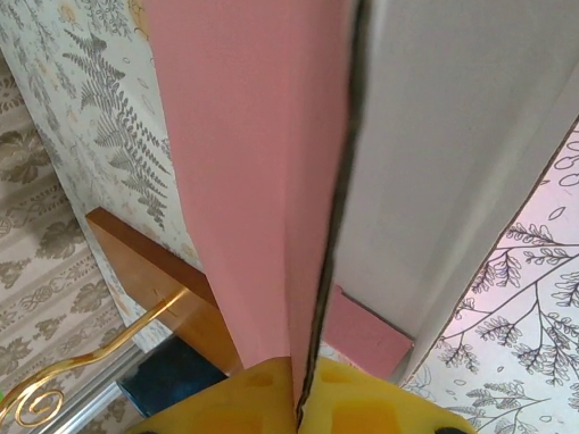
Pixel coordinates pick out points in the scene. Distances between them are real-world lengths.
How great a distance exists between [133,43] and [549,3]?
0.651ft

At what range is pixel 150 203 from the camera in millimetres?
347

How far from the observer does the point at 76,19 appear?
0.851 feet

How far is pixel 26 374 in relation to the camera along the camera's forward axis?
655 mm

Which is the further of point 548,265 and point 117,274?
point 117,274

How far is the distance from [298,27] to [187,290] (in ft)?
0.835

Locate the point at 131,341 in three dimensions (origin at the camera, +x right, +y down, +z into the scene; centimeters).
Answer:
(-29.4, 23.2, 82.7)

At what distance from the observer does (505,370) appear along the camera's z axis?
0.602ft

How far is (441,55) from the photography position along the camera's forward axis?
12.4 cm

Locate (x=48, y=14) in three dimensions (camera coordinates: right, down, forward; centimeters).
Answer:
(-15.4, -13.0, 28.0)

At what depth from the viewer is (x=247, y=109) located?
168 millimetres

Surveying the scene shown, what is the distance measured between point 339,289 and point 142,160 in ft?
0.565

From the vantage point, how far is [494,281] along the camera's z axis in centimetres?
16.1

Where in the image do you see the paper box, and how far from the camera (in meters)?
(241, 109), 0.171 meters

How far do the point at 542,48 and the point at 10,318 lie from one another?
0.655 meters

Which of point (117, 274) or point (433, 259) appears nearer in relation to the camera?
point (433, 259)

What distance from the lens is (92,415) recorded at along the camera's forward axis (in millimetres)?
777

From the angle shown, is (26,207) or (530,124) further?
(26,207)
